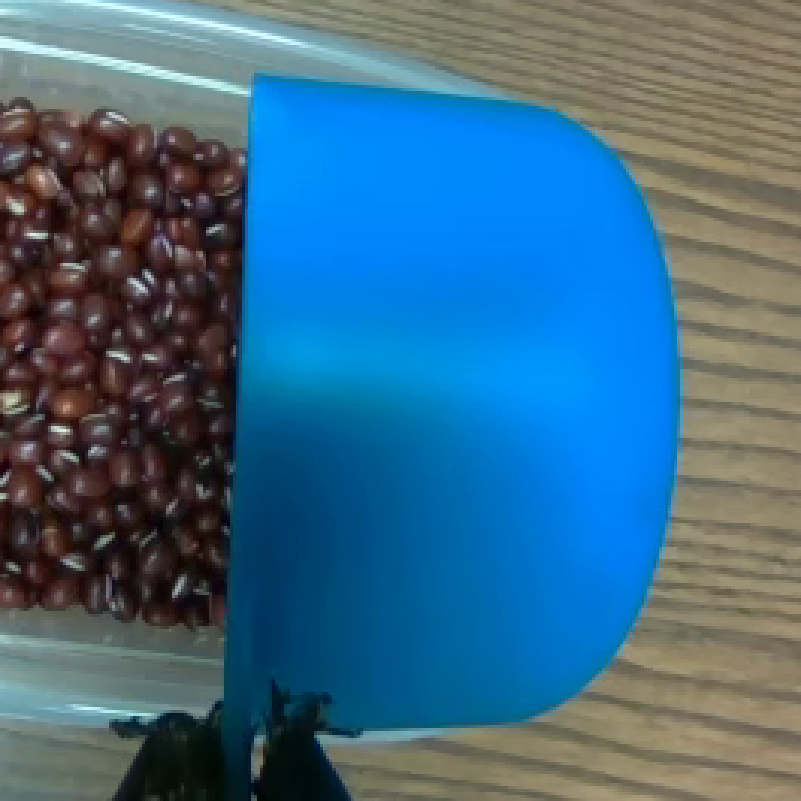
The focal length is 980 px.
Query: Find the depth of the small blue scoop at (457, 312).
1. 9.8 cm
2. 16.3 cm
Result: 1.
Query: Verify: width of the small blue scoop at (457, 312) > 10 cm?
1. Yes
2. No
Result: 2.
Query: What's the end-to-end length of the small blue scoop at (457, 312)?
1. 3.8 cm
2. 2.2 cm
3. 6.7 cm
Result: 3.
